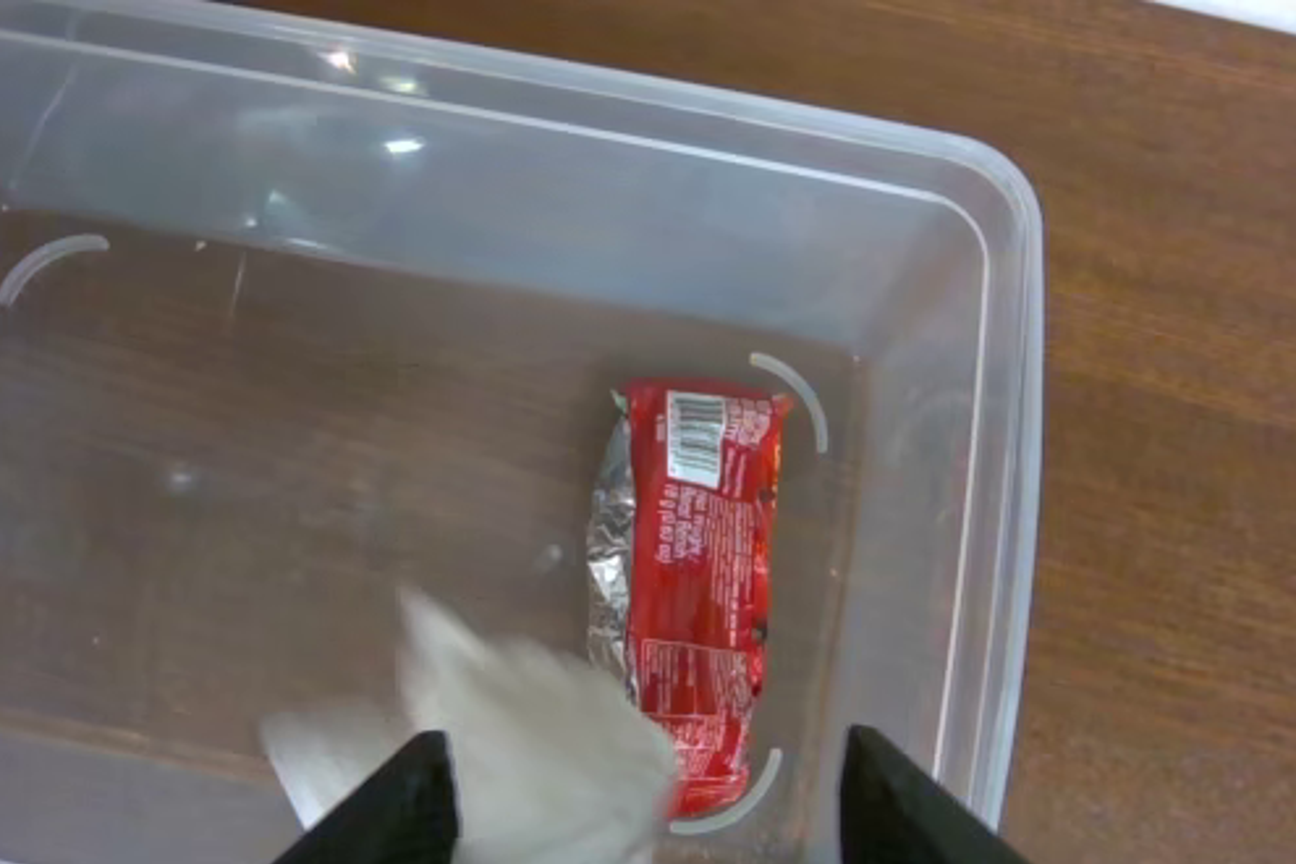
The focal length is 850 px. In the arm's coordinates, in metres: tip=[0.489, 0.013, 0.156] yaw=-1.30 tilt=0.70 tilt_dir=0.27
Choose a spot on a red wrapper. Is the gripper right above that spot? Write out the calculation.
Red wrapper: pixel (700, 422)
Where the gripper would land: (649, 723)
Gap right in the picture ≈ 0.014 m
Gap up in the picture ≈ 0.084 m
Picture right, in the arm's axes = (cos(yaw), sin(yaw)) = (cos(-1.30), sin(-1.30)) = (0.267, -0.964)
Picture up, in the arm's axes = (-sin(yaw), cos(yaw)) = (0.964, 0.267)
Move = gap right × picture right + gap up × picture up = 0.014 × (0.267, -0.964) + 0.084 × (0.964, 0.267) = (0.085, 0.009) m
New position = tip + move = (0.489, 0.013) + (0.085, 0.009) = (0.574, 0.022) m
Distance to move = √(0.085² + 0.009²) = 0.085 m
Lined up (within 0.02 m)? 0.085 ≥ 0.02, so no
